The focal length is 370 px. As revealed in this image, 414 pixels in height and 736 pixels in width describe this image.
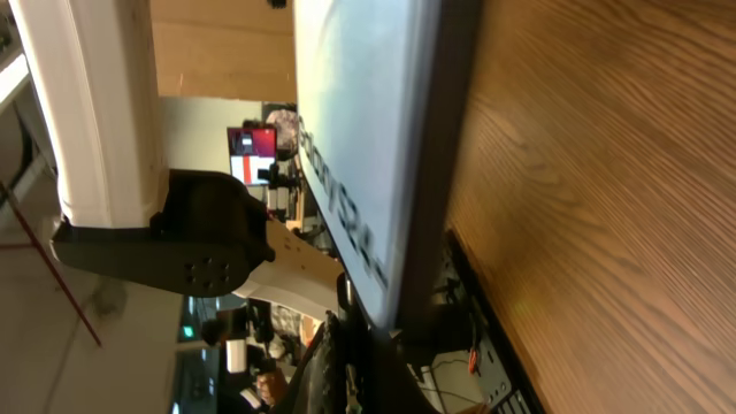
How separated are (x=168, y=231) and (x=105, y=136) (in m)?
0.077

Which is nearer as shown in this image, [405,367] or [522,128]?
[405,367]

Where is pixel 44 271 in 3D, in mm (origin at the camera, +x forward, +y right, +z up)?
(3244, -2817, -585)

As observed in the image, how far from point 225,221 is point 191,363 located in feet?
13.738

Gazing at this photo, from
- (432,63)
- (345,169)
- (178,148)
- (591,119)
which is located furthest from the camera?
(178,148)

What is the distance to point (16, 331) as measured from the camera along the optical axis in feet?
10.083

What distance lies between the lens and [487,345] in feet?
1.531

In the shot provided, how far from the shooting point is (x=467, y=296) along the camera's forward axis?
50.9 centimetres

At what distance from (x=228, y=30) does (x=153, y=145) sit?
54.8 centimetres

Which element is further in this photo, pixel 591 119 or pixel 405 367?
pixel 591 119

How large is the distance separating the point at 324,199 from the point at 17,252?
13.398ft

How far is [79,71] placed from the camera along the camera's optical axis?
193 mm

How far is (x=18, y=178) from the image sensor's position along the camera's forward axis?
261.5 centimetres

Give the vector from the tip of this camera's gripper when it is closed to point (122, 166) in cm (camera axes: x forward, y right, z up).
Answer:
(13.3, -14.9, 5.9)

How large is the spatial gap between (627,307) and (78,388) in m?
4.455

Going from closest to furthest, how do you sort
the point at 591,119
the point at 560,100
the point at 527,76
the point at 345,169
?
the point at 345,169 → the point at 591,119 → the point at 560,100 → the point at 527,76

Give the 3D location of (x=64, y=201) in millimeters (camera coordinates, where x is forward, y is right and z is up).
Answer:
(236, -192, 2)

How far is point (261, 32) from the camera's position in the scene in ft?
2.311

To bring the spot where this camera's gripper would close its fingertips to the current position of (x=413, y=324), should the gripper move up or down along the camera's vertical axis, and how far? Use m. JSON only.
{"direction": "up", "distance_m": 0.017}

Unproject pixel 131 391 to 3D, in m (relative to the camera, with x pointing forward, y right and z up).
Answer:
(3.507, -2.214, -1.770)

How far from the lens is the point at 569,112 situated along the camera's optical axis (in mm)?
366

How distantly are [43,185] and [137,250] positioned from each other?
3.639m

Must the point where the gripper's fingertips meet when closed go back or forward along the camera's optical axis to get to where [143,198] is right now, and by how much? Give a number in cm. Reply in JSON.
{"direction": "forward", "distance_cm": 14.8}

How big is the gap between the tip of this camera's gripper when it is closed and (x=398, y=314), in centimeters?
4.4

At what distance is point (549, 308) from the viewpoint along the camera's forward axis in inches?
15.62

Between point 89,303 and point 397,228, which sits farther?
point 89,303

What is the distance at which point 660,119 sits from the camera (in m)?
0.282
